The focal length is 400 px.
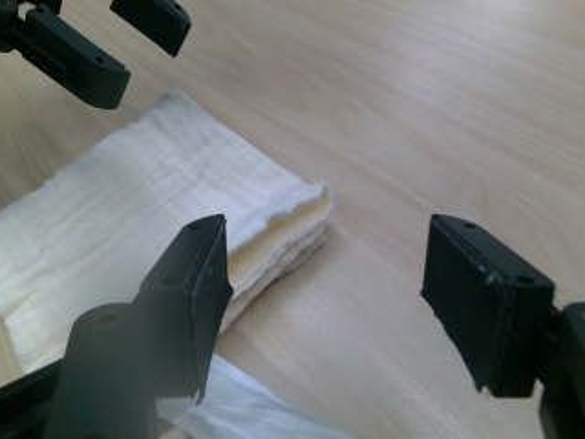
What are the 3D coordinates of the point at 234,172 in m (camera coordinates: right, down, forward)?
(-0.029, -0.024, 0.203)

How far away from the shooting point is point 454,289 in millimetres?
87

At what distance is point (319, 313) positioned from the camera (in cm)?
17.2

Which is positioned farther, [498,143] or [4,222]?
[498,143]

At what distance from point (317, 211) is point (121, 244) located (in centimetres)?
9.4

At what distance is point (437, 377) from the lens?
151 mm

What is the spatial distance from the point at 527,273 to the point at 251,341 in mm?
121

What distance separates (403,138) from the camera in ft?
0.76

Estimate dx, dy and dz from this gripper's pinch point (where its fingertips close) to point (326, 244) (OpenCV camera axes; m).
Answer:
(0.008, 0.006, 0.081)

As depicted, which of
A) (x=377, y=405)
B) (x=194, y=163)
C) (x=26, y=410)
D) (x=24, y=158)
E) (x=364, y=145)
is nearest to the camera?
(x=26, y=410)

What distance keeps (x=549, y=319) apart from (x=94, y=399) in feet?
0.24

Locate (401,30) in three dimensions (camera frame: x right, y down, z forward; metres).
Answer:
(0.083, -0.145, 0.302)

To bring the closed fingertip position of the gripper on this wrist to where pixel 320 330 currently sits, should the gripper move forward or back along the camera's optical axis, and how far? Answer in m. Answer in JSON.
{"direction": "forward", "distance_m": 0.056}

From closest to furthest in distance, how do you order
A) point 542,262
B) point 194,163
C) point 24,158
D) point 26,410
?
point 26,410 < point 542,262 < point 194,163 < point 24,158

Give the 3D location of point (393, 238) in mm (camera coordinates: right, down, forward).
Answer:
(49, 9, 191)

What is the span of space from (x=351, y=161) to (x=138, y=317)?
0.18 m

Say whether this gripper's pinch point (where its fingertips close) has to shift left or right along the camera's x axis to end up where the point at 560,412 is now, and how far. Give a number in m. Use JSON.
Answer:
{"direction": "right", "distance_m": 0.036}

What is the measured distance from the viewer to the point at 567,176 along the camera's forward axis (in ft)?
0.66

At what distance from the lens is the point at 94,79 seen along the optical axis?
155 millimetres

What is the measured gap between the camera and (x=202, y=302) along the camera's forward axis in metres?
0.08

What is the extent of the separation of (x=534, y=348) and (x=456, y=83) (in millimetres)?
226

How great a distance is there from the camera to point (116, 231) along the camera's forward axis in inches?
7.47

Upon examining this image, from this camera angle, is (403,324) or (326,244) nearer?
(403,324)

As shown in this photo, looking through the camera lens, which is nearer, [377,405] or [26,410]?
[26,410]

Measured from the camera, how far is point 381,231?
0.638 feet

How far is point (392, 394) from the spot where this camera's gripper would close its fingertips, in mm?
76
